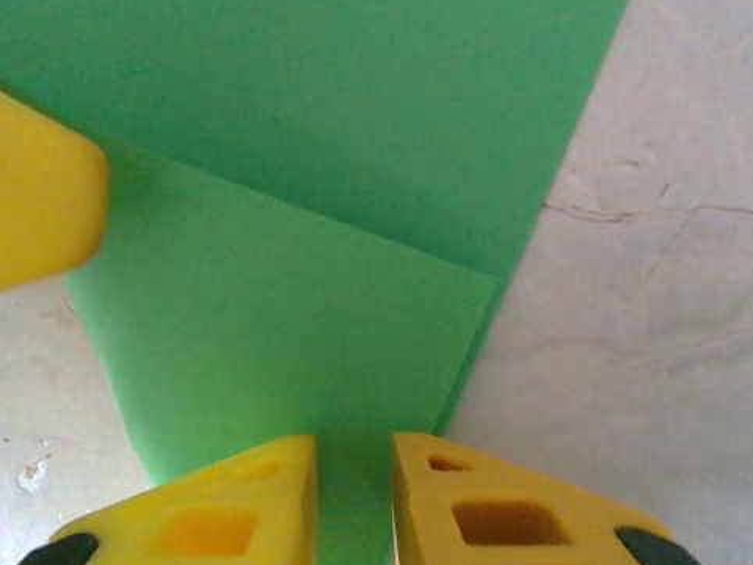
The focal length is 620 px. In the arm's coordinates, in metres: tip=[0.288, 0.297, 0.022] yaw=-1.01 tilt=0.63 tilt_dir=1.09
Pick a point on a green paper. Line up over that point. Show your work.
Green paper: pixel (250, 320)
Where the gripper would land: (372, 451)
Gap right in the picture ≈ -0.023 m
Gap up in the picture ≈ 0.022 m
Picture right, in the arm's axes = (cos(yaw), sin(yaw)) = (cos(-1.01), sin(-1.01)) = (0.532, -0.847)
Picture up, in the arm's axes = (-sin(yaw), cos(yaw)) = (0.847, 0.532)
Move = gap right × picture right + gap up × picture up = -0.023 × (0.532, -0.847) + 0.022 × (0.847, 0.532) = (0.006, 0.031) m
New position = tip + move = (0.288, 0.297) + (0.006, 0.031) = (0.294, 0.328) m
Length of the move = √(0.006² + 0.031²) = 0.032 m
Lined up before the move (within 0.02 m)? 0.032 ≥ 0.02, so no
